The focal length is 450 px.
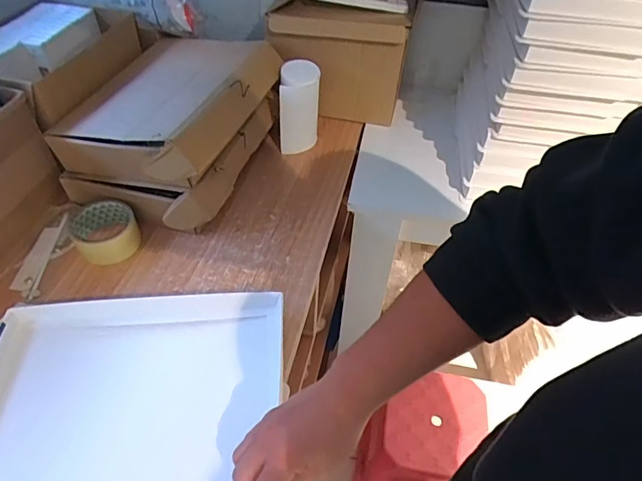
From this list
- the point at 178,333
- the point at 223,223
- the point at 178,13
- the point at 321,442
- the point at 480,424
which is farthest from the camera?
the point at 480,424

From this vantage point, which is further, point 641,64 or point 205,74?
point 205,74

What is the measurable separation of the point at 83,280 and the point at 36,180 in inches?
6.06

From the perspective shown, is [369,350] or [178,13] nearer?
[369,350]

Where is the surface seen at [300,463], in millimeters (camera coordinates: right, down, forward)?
(-16, 175, 353)

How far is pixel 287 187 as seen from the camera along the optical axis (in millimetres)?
740

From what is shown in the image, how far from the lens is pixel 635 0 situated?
0.53 meters

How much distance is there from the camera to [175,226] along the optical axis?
603mm

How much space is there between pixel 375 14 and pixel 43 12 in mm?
530

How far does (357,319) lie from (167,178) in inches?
17.53

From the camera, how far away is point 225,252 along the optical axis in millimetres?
634

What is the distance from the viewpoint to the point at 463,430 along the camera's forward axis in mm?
1001

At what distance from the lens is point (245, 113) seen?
649 mm

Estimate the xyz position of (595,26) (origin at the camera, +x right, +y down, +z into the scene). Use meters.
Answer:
(0.332, -0.260, 0.545)

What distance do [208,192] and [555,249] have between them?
0.45 metres

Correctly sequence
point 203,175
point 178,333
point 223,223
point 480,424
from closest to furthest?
point 178,333
point 203,175
point 223,223
point 480,424

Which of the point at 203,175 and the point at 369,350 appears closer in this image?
the point at 369,350

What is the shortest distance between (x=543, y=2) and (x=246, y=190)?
470mm

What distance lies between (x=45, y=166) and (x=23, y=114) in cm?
7.4

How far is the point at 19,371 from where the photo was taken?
1.594 ft

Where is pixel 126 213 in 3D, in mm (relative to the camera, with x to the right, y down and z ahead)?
(-274, -38, 634)

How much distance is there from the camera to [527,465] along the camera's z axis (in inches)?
9.58

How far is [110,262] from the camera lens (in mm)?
606
